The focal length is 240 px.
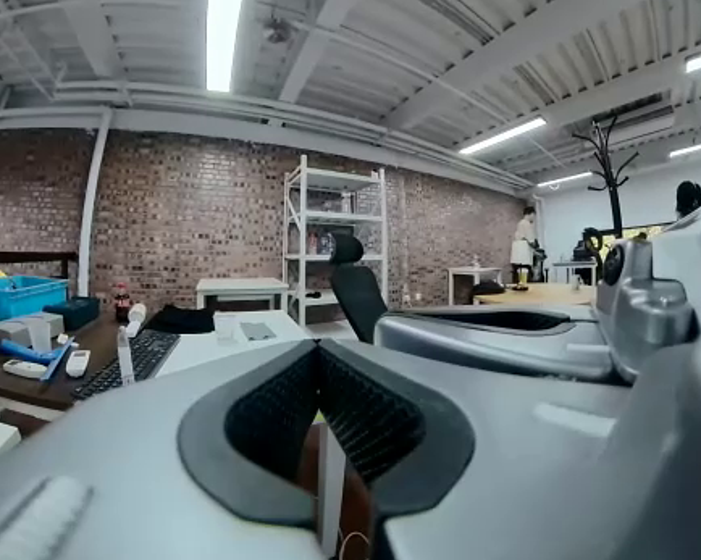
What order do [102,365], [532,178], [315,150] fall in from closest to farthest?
[102,365]
[315,150]
[532,178]

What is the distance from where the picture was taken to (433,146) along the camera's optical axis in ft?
10.391

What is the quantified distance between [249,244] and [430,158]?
3.251 meters

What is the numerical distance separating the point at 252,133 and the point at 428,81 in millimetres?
2188

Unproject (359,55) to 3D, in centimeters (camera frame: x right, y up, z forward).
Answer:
(17.2, 214.6, 174.4)

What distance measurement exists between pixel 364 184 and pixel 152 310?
264.9 centimetres

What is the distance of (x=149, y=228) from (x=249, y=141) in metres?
1.497

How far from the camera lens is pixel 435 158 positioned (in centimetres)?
366.0

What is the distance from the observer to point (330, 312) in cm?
309.3

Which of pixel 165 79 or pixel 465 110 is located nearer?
pixel 165 79

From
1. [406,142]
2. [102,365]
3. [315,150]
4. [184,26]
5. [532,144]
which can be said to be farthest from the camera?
[532,144]

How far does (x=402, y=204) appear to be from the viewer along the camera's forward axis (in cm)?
358.7

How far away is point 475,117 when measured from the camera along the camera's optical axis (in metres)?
2.977

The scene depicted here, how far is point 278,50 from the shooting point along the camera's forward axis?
61.56 inches

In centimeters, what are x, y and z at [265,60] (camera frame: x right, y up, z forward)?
(-77.8, 212.8, 165.7)

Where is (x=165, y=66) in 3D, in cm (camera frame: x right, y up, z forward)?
(-185.1, 210.1, 140.1)

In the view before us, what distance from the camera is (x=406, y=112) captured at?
2642 mm

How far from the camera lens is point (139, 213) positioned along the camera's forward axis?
1815mm

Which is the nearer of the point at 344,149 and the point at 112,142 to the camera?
the point at 112,142

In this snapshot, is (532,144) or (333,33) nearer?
(333,33)

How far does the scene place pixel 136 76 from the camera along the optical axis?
1377mm

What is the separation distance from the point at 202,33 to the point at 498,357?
2.680 meters

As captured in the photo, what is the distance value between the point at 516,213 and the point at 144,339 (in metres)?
7.414
